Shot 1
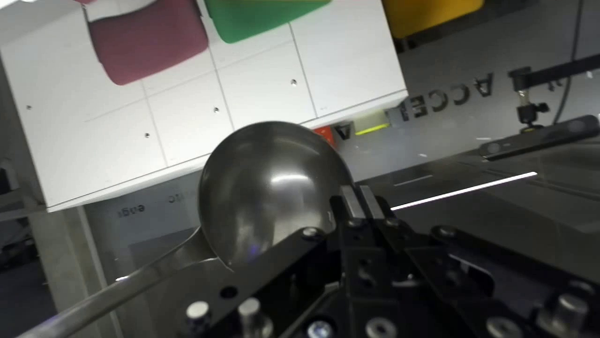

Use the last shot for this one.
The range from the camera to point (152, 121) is 1.62 metres.
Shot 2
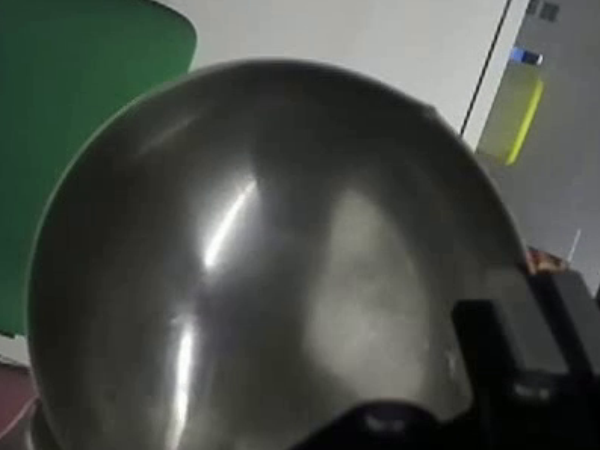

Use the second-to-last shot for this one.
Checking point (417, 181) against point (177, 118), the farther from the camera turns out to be point (417, 181).
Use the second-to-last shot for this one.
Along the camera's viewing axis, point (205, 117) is 1.56 metres out.
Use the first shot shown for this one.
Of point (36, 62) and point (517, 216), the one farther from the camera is point (517, 216).
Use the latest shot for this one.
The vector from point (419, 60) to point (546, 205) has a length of 0.67 metres.
